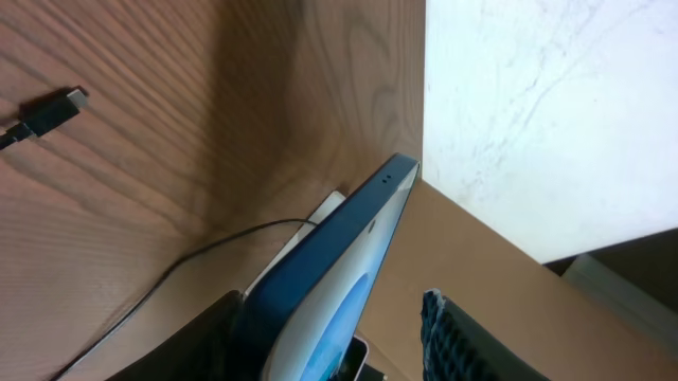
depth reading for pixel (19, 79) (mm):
154
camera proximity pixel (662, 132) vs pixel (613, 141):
pixel (662, 132)
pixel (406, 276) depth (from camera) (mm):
872
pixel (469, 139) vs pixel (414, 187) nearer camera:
pixel (469, 139)
